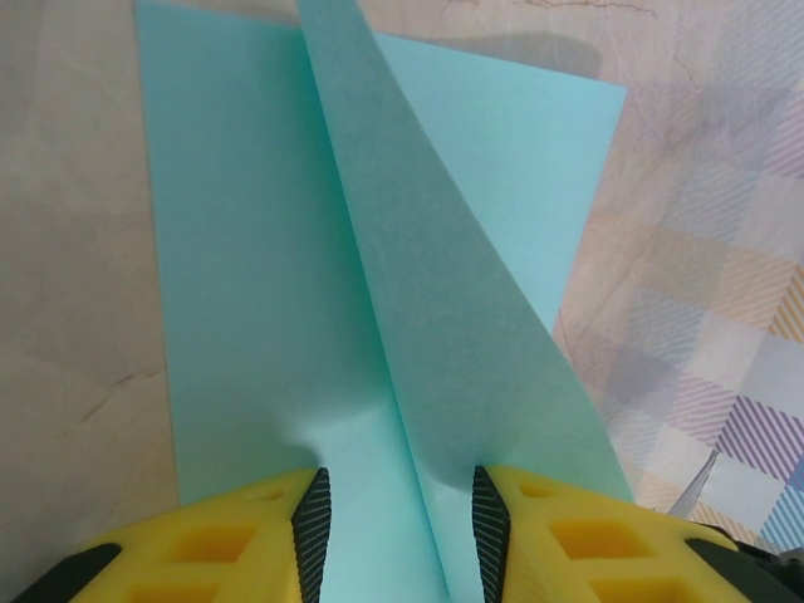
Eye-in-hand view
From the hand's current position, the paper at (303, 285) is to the left.
